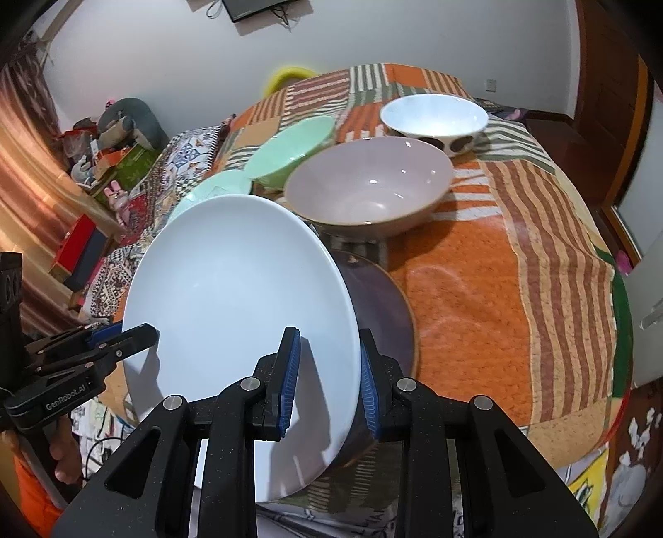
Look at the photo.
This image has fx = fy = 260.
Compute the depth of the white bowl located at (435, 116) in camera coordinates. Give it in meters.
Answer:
The camera is 0.298 m from the white bowl located at (435, 116).
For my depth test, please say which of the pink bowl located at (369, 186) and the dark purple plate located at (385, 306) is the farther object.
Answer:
The pink bowl, it's more distant.
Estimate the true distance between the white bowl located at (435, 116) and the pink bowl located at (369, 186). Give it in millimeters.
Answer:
Looks like 181 mm.
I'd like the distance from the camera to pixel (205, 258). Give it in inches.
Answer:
Maybe 6.2 in.
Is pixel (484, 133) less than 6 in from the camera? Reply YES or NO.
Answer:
NO.
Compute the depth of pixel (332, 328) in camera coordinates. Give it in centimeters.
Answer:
It's about 11.1 cm away.
